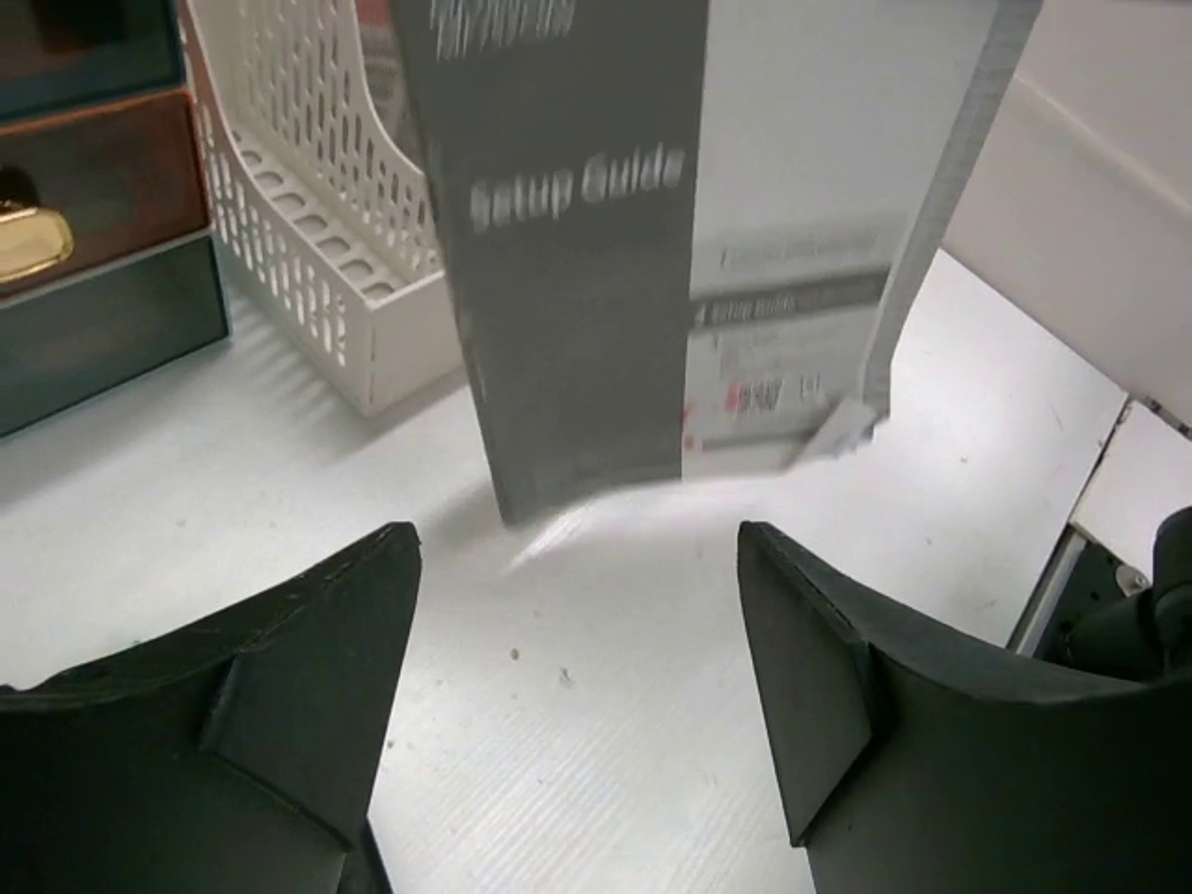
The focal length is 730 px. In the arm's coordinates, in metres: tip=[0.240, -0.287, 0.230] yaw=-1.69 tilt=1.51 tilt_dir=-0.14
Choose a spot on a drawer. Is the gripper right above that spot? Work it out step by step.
Drawer: pixel (114, 168)
Where the gripper would land: (452, 773)
Offset right in the image ≈ -0.169 m
Offset up in the image ≈ 0.187 m
Image right, in the arm's axes = (cos(yaw), sin(yaw)) = (cos(-1.69), sin(-1.69)) = (-0.119, -0.993)
Image up, in the arm's axes = (-sin(yaw), cos(yaw)) = (0.993, -0.119)
Move = offset right × image right + offset up × image up = -0.169 × (-0.119, -0.993) + 0.187 × (0.993, -0.119) = (0.206, 0.146) m
Target = tip + move = (0.240, -0.287) + (0.206, 0.146) = (0.446, -0.141) m
Length of the move = √(0.206² + 0.146²) = 0.252 m
Lined up (within 0.02 m)? 0.252 ≥ 0.02, so no
